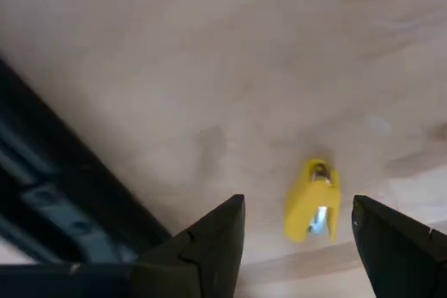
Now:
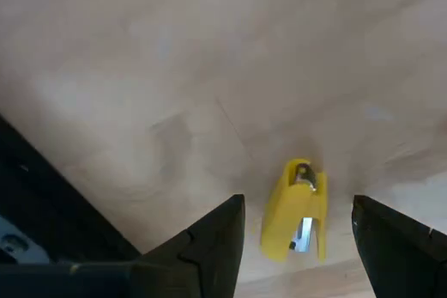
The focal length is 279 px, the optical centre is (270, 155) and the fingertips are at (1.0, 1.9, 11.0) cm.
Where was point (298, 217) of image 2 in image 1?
[315, 206]
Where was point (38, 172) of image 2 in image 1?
[93, 170]
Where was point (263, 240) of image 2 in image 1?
[286, 224]
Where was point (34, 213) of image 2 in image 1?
[95, 204]
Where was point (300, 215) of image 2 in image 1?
[317, 205]
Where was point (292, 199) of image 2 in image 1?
[309, 192]
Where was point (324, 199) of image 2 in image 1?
[338, 191]
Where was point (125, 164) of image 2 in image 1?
[169, 163]
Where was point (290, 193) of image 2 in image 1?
[308, 187]
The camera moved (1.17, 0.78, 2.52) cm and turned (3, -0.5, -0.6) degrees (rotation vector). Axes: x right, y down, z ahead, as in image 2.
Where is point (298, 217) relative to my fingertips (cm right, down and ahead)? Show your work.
Match in image 1: (315, 206)
Lens distortion: small
Without the rotation = (315, 206) rotated by (-3, 0.5, 0.6) degrees = (317, 222)
Disparity in x = 317 - 298 = 19 px
Pixels from centre = 317 - 270 = 47 px
Depth = (focal length · move right - pixels from centre · move ahead) / disparity = (279 · 1.17 - 47 · 2.52) / 19 = (326.43 - 118.44) / 19 = 207.99 / 19 = 10.9 cm
Right of the camera = (x - centre x) · depth / focal length = (298 - 270) · 10.9 / 279 = 1.1 cm
Down from the camera = (y - centre y) · depth / focal length = (217 - 155) · 10.9 / 279 = 2.4 cm
Offset = (right, down, depth) - fingertips = (1.1, 2.4, 10.9) - (1.0, 1.9, 11.0) = (0.1, 0.5, -0.1) cm
Between the fingers? yes
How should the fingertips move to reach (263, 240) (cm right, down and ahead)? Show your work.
Match in image 1: (286, 224)
Lens distortion: small
Without the rotation = (286, 224) rotated by (-3, 0.5, 0.6) degrees = (288, 240)
Disparity in x = 288 - 263 = 25 px
Pixels from centre = 288 - 270 = 18 px
Depth = (focal length · move right - pixels from centre · move ahead) / disparity = (279 · 1.17 - 18 · 2.52) / 25 = (326.43 - 45.36) / 25 = 281.07 / 25 = 11.2 cm
Right of the camera = (x - centre x) · depth / focal length = (263 - 270) · 11.2 / 279 = -0.3 cm
Down from the camera = (y - centre y) · depth / focal length = (240 - 155) · 11.2 / 279 = 3.4 cm
Offset = (right, down, depth) - fingertips = (-0.3, 3.4, 11.2) - (1.0, 1.9, 11.0) = (-1.3, 1.5, 0.2) cm
Between the fingers? maybe
